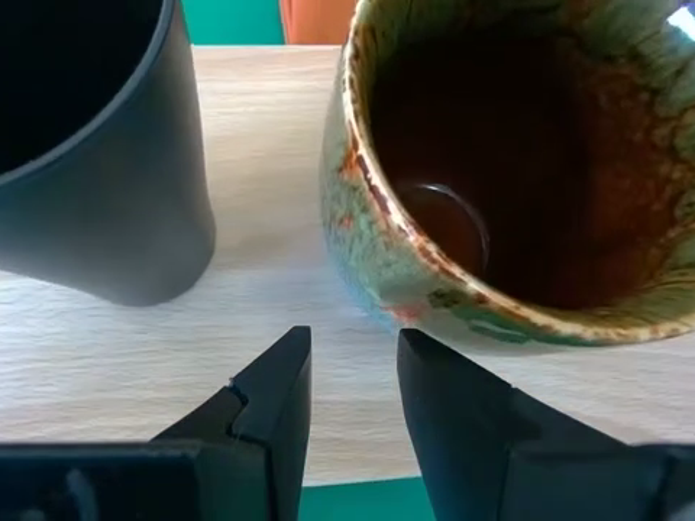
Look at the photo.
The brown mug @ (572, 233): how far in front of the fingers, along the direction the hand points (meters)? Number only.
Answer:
0.059
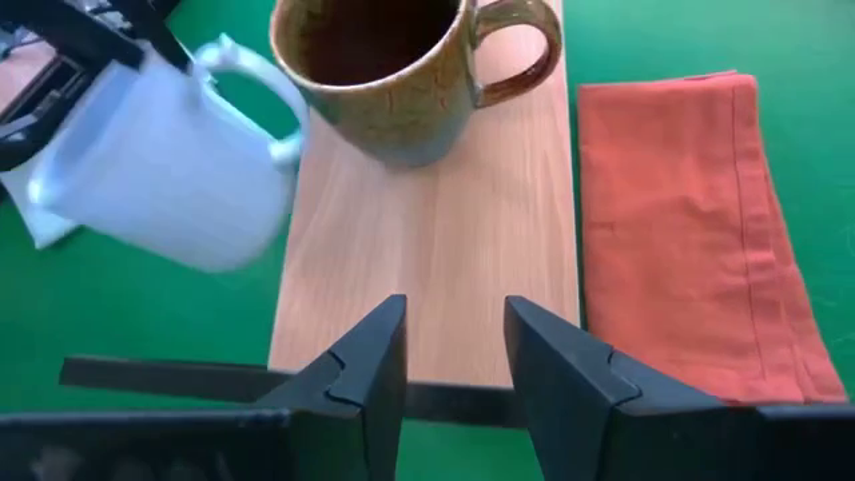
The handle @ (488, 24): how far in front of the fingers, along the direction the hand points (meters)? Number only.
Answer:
0.145
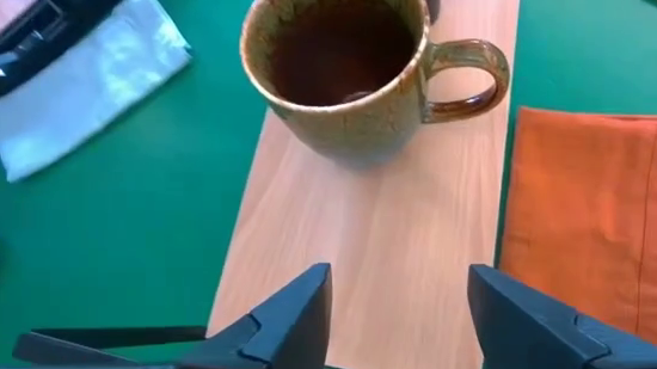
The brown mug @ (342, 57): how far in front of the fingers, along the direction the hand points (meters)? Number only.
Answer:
0.183
